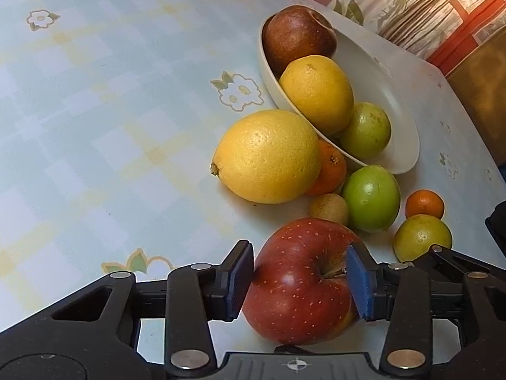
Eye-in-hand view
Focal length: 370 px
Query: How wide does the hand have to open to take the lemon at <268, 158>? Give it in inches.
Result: 2 inches
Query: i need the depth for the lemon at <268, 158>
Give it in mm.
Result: 181 millimetres
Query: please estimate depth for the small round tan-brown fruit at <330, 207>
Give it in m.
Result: 0.22 metres
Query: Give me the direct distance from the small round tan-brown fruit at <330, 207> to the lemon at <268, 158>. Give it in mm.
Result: 59 millimetres
